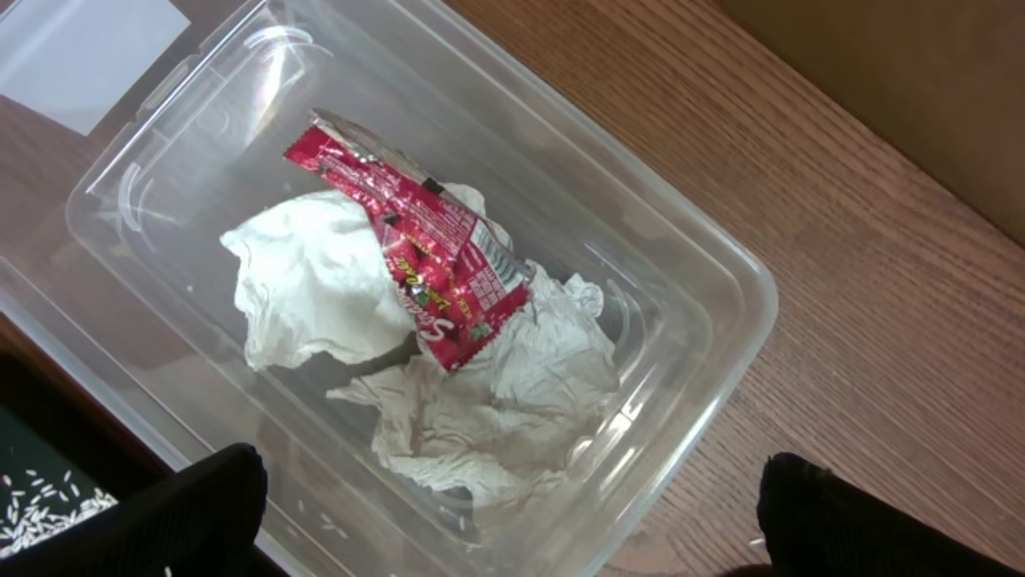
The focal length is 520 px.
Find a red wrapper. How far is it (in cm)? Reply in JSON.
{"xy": [457, 273], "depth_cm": 24.9}
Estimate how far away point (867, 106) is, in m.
0.291
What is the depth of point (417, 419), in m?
0.259
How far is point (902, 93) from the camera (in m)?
0.271
